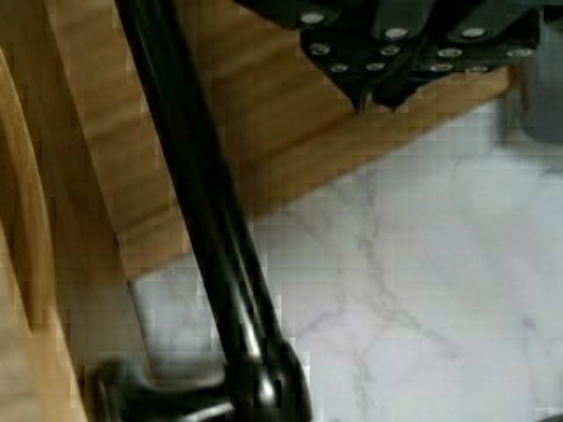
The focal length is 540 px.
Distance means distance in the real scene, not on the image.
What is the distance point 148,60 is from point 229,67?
0.07 meters

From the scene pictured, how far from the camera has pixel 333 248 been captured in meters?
0.27

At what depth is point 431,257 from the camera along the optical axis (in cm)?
26.8

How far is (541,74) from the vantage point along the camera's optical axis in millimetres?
240

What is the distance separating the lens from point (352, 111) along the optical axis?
0.872 feet

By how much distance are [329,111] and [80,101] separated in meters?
0.12

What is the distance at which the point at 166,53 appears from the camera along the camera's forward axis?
20.0 centimetres

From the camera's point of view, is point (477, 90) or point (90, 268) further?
point (477, 90)

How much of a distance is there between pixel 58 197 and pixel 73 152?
0.142 feet

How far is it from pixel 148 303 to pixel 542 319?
0.629 ft

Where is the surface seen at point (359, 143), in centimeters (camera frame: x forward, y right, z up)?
(26.6, 3.8, 3.3)

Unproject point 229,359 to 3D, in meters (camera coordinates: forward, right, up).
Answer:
(0.190, -0.018, -0.052)

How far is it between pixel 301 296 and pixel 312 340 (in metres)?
0.02

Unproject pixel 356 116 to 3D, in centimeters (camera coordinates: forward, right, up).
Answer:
(26.6, 3.7, 4.6)

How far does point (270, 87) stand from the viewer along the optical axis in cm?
26.5

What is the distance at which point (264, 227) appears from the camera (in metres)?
0.27

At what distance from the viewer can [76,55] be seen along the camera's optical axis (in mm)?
264

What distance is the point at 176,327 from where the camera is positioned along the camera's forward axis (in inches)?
10.42

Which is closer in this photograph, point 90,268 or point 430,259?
point 90,268

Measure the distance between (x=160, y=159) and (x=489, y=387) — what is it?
192 millimetres

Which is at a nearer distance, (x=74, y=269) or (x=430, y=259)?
(x=74, y=269)
